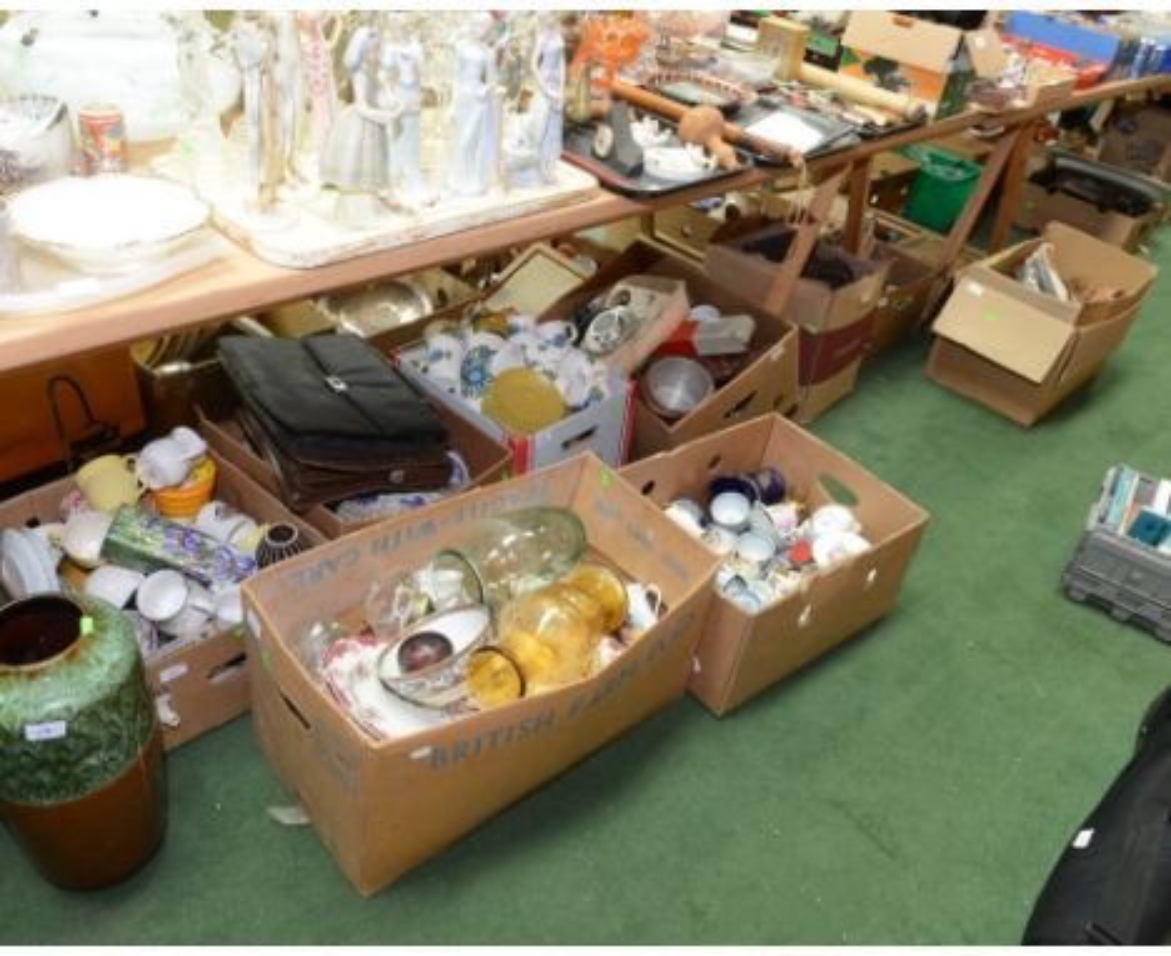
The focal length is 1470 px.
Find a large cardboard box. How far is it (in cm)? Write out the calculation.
Pixel: (474, 747)
Edge pixels: (283, 782), (694, 541)
Size in the image = √((694 − 283)² + (782 − 541)²) = 476 px
Physical size ≈ 60.3 cm
Depth = focal length × physical size ÷ size in the image = 1470 × 60.3 ÷ 476 = 186.2 cm
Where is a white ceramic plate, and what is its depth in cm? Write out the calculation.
Pixel: (108, 218)
Edge pixels: (13, 221), (206, 218)
Size in the image = √((206 − 13)² + (221 − 218)²) = 193 px
Physical size ≈ 22.4 cm
Depth = focal length × physical size ÷ size in the image = 1470 × 22.4 ÷ 193 = 170.6 cm
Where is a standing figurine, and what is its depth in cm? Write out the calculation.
Pixel: (359, 138)
Edge pixels: (356, 226), (366, 26)
Size in the image = √((366 − 356)² + (226 − 26)²) = 200 px
Physical size ≈ 24.5 cm
Depth = focal length × physical size ÷ size in the image = 1470 × 24.5 ÷ 200 = 180.1 cm
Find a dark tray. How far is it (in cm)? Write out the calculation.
Pixel: (639, 181)
Edge pixels: (561, 153), (739, 173)
Size in the image = √((739 − 561)² + (173 − 153)²) = 179 px
Physical size ≈ 25.4 cm
Depth = focal length × physical size ÷ size in the image = 1470 × 25.4 ÷ 179 = 208.6 cm
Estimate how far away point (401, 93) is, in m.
1.800
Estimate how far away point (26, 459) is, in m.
2.358
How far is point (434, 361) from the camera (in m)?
2.386
